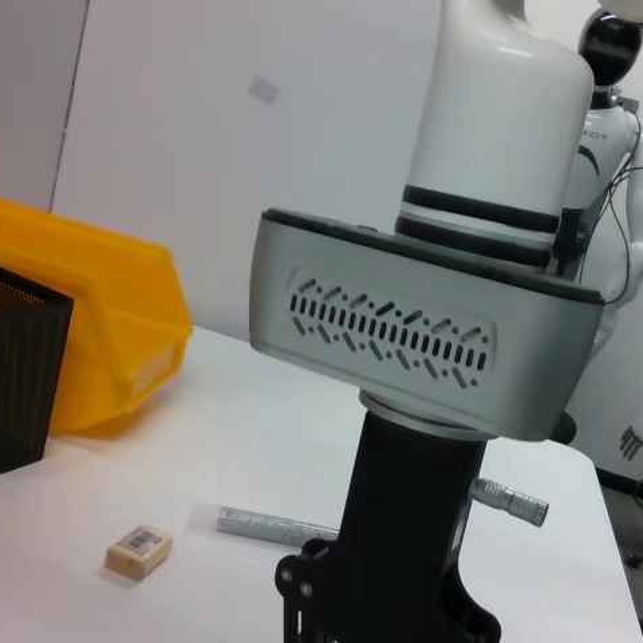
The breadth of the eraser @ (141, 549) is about 32 mm.
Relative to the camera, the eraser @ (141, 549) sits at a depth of 435 mm.
